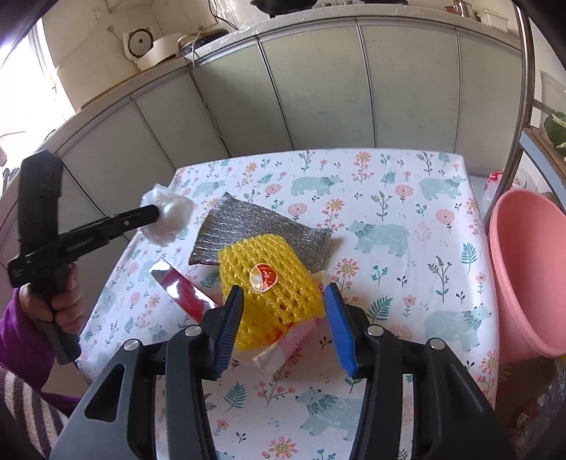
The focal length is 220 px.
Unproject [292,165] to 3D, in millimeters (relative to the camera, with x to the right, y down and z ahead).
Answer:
(12, -102, 315)

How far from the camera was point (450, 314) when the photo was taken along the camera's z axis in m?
0.13

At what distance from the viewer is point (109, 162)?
0.54 m

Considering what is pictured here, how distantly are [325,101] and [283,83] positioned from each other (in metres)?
0.20

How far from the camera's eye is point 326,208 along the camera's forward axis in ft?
0.82

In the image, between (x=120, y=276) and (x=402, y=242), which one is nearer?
(x=402, y=242)

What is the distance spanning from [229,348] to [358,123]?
972mm

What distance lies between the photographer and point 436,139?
73.1 cm

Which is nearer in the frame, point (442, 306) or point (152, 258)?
point (442, 306)

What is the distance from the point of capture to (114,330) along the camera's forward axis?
21.3cm

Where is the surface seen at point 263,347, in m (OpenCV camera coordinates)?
(-0.013, 0.071, 0.123)

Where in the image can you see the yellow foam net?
[268,279]

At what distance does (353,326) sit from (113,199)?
79.7 cm

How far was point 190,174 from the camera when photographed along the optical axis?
40.0cm

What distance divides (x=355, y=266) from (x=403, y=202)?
100mm

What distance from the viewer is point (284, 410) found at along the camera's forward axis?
0.13m

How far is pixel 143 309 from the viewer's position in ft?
0.74

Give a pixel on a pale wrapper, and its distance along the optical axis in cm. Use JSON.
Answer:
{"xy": [283, 348], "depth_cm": 13.1}

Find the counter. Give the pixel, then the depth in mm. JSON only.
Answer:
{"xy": [417, 226], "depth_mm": 198}
